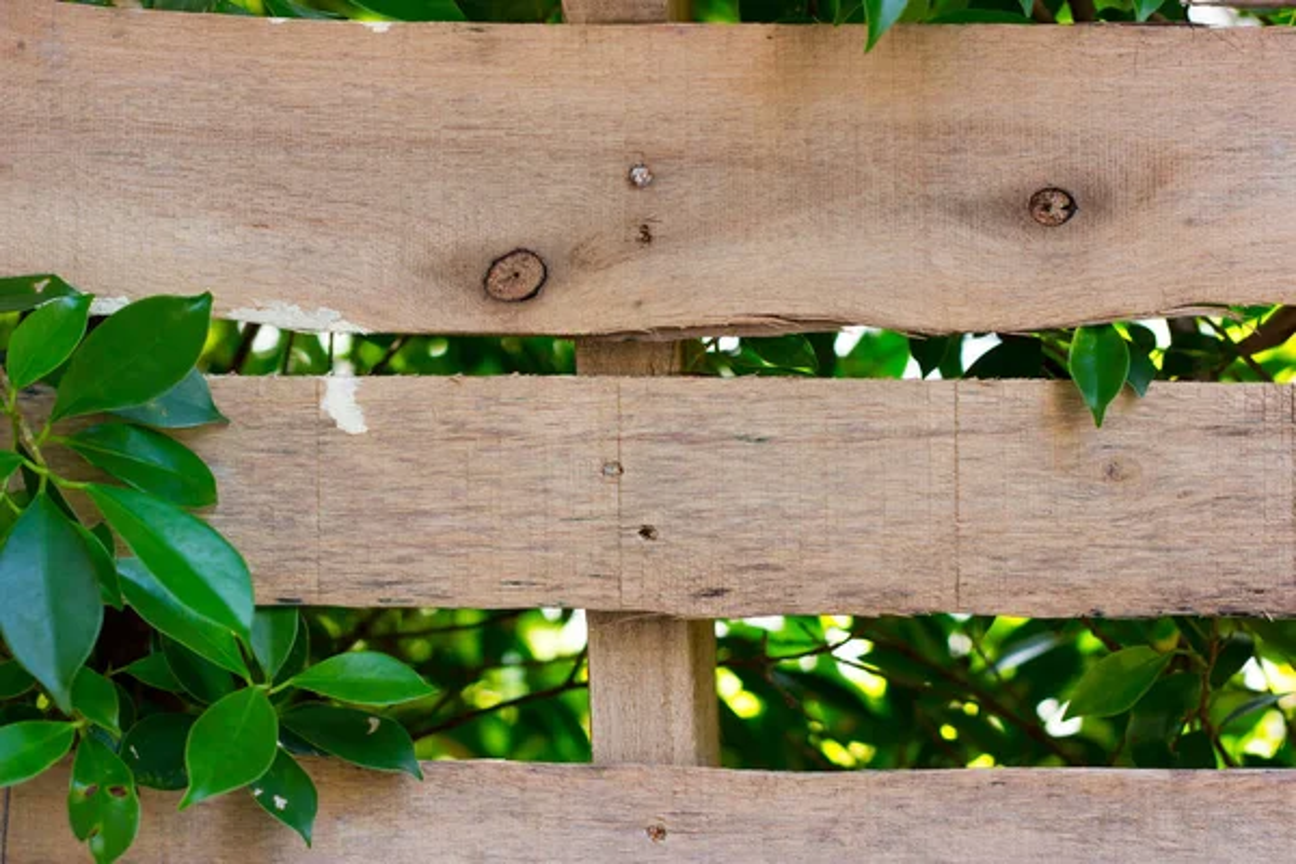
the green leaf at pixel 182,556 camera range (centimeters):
91.2
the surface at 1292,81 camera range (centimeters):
99.3
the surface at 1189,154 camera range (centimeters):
99.1
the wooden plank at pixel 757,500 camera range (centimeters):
99.6
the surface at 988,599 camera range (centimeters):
99.1
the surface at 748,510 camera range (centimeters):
99.6
